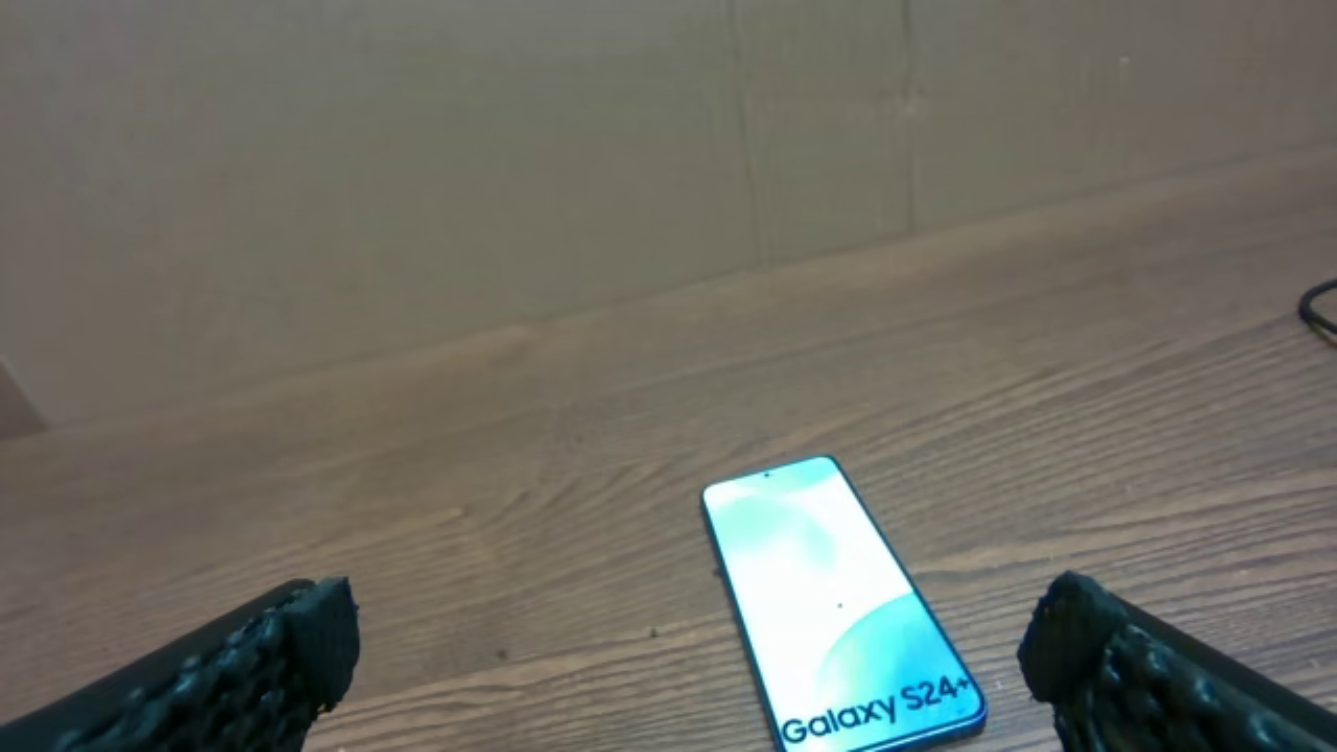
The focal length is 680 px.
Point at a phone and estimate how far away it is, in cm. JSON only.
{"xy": [870, 688], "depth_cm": 24.8}
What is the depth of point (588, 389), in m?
0.50
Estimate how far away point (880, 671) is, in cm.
25.2
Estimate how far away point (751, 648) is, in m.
0.27
